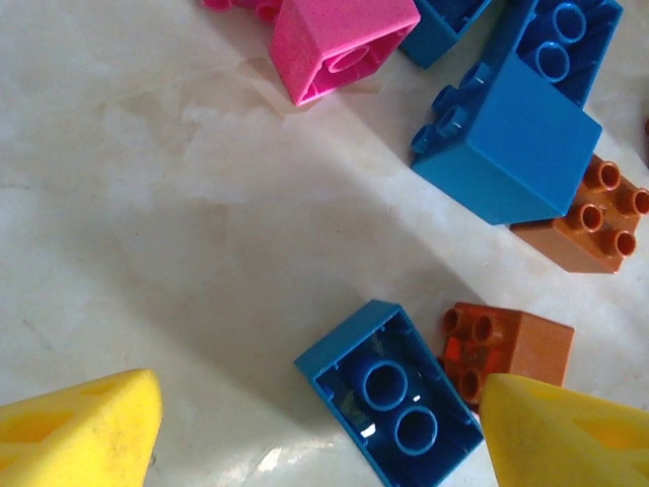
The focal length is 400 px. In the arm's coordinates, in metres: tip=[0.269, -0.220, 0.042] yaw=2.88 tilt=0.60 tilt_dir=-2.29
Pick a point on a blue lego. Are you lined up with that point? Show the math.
Blue lego: pixel (372, 369)
Going straight down, the gripper lands at: (307, 380)
Error right in the picture ≈ 0.018 m
Error up in the picture ≈ 0.003 m
Picture right, in the arm's axes = (cos(yaw), sin(yaw)) = (cos(2.88), sin(2.88)) = (-0.966, 0.259)
Picture up, in the arm's axes = (-sin(yaw), cos(yaw)) = (-0.259, -0.966)
Move = error right × picture right + error up × picture up = 0.018 × (-0.966, 0.259) + 0.003 × (-0.259, -0.966) = (-0.018, 0.002) m
Target = tip + move = (0.269, -0.220) + (-0.018, 0.002) = (0.251, -0.218) m
Distance to move = √((-0.018)² + 0.002²) = 0.018 m
Lined up (within 0.02 m)? 0.018 < 0.02, so yes
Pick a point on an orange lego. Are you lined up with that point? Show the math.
Orange lego: pixel (593, 238)
Going straight down, the gripper lands at: (307, 380)
Error right in the picture ≈ 0.098 m
Error up in the picture ≈ 0.040 m
Picture right, in the arm's axes = (cos(yaw), sin(yaw)) = (cos(2.88), sin(2.88)) = (-0.966, 0.259)
Picture up, in the arm's axes = (-sin(yaw), cos(yaw)) = (-0.259, -0.966)
Move = error right × picture right + error up × picture up = 0.098 × (-0.966, 0.259) + 0.040 × (-0.259, -0.966) = (-0.105, -0.013) m
Target = tip + move = (0.269, -0.220) + (-0.105, -0.013) = (0.164, -0.233) m
Distance to move = √((-0.105)² + (-0.013)²) = 0.106 m
Lined up (within 0.02 m)? 0.106 ≥ 0.02, so no
